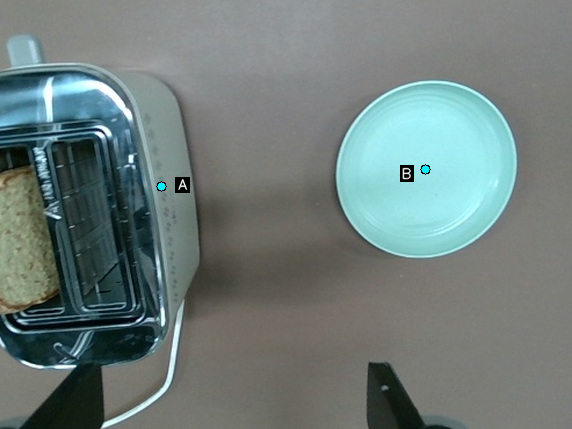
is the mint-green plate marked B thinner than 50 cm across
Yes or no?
yes
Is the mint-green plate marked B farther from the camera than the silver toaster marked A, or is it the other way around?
the mint-green plate
